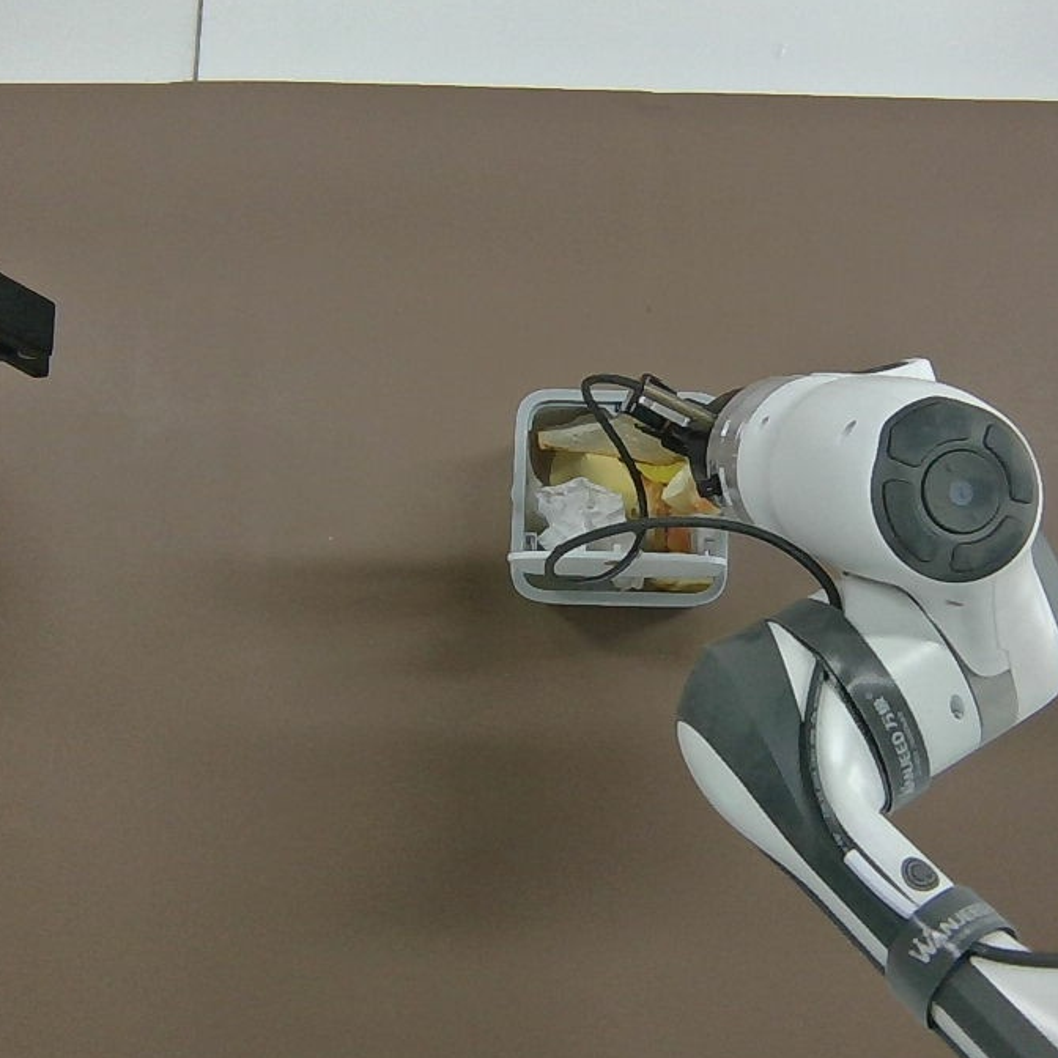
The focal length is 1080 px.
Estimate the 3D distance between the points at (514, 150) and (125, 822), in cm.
62.8
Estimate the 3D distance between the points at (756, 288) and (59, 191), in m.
0.601
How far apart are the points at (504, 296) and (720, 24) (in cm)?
31.1
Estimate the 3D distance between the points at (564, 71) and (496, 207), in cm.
13.4
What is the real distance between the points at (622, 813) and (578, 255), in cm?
45.9
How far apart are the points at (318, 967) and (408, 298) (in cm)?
53.6
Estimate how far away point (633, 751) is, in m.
0.855
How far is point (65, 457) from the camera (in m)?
0.881
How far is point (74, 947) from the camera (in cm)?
81.9
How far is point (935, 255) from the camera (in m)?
0.919
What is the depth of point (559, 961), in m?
0.829
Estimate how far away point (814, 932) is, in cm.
83.9
